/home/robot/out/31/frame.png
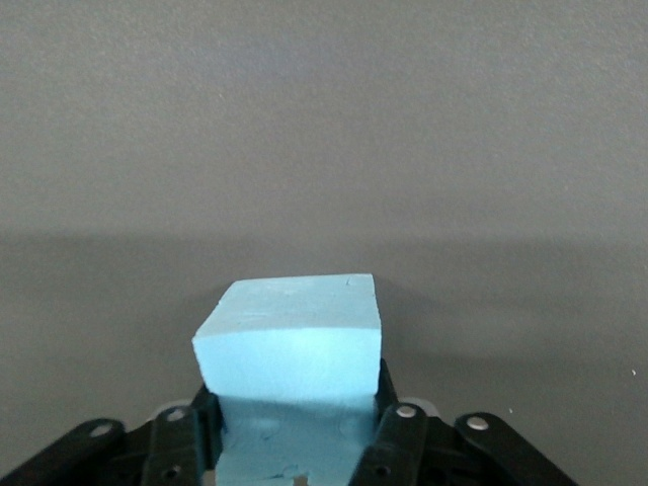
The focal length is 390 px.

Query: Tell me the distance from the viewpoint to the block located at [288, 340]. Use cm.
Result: 11.8 centimetres
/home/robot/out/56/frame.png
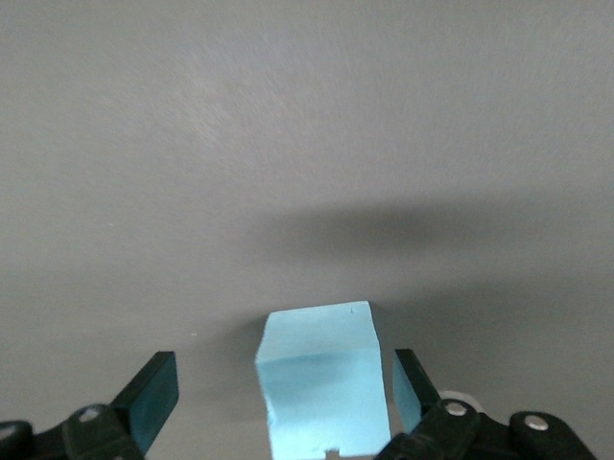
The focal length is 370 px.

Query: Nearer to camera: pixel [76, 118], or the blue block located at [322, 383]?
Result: The blue block located at [322, 383]
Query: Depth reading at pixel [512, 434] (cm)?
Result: 9.9 centimetres
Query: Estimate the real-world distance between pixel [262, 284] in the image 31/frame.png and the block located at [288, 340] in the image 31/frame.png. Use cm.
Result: 5.2 centimetres
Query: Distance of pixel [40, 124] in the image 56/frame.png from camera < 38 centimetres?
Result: Yes
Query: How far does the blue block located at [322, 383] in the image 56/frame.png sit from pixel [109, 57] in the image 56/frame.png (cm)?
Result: 21.0 centimetres
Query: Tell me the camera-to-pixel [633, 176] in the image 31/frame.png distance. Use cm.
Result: 16.4 centimetres
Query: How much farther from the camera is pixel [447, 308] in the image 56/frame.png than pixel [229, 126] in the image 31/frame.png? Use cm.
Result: 6.0 centimetres
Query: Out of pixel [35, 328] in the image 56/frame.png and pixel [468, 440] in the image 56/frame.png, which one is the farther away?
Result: Pixel [35, 328] in the image 56/frame.png
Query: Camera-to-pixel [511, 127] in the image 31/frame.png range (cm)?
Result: 16.4 centimetres
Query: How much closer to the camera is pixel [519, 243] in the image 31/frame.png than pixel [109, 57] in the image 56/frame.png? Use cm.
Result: 3.4 centimetres
